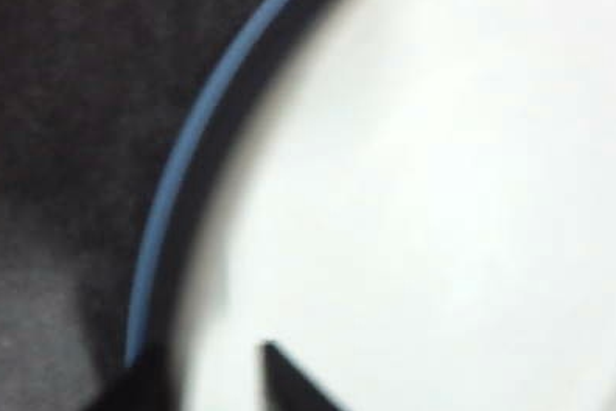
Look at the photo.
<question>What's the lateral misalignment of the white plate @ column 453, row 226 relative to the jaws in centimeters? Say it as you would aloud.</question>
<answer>Five centimetres right</answer>
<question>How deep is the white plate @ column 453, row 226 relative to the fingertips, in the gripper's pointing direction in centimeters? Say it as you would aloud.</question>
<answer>Five centimetres</answer>
